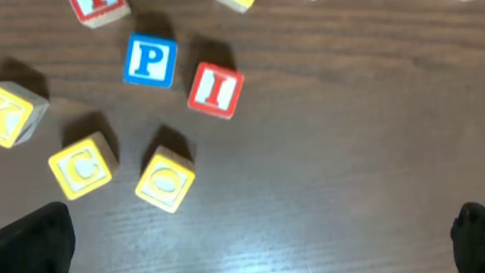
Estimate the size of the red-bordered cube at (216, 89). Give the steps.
Real size ≈ 3.0 cm
Edges: (209, 113), (223, 68)
Size in pixels = √((223 - 209)² + (113 - 68)²) = 47 px
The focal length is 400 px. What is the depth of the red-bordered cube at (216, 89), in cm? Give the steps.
Distance from the camera = focal length × real size / size in pixels = 400 × 3.0 / 47 = 25.5 cm
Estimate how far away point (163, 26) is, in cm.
28.1
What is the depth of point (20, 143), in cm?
25.6
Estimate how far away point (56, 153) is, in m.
0.246
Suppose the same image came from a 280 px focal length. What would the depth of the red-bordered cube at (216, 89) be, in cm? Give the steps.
Distance from the camera = focal length × real size / size in pixels = 280 × 3.0 / 47 = 17.9 cm
